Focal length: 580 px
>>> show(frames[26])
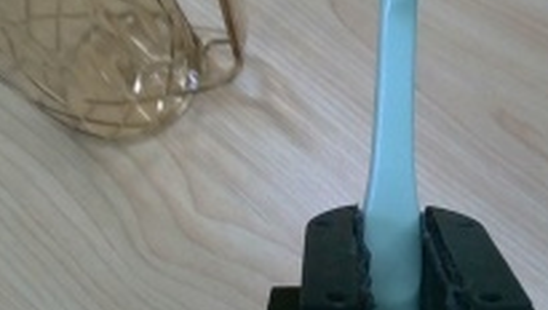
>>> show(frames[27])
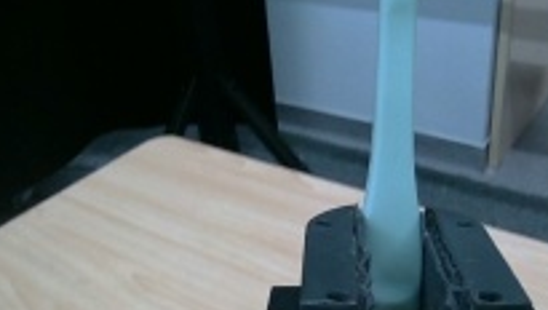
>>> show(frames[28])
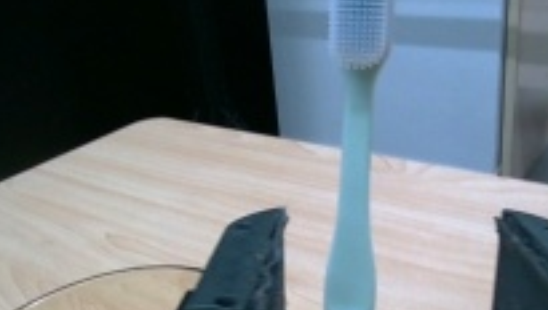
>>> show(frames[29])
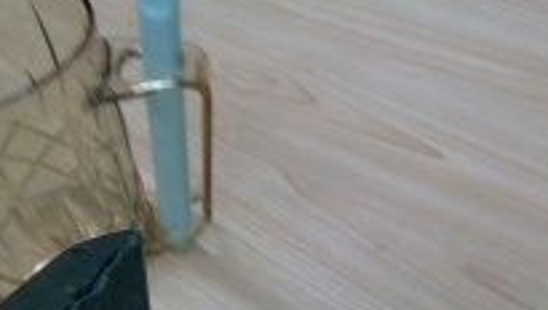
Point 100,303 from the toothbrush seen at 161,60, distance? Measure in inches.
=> 4.6
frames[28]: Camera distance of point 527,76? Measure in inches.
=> 54.2
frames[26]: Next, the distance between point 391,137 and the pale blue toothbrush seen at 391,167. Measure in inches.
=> 0.2
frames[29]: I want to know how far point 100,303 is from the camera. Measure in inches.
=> 3.0
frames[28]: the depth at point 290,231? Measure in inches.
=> 14.6
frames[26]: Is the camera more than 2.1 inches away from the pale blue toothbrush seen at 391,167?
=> yes
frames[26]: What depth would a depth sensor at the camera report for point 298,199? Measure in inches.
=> 9.3
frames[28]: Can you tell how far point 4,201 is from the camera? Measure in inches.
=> 18.5
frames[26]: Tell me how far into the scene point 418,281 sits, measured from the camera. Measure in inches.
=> 3.7
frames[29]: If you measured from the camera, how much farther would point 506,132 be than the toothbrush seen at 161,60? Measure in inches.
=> 3.8
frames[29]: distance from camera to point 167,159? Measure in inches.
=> 8.1
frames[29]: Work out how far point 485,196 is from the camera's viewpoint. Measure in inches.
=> 9.9
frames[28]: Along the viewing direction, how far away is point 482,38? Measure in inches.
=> 54.6
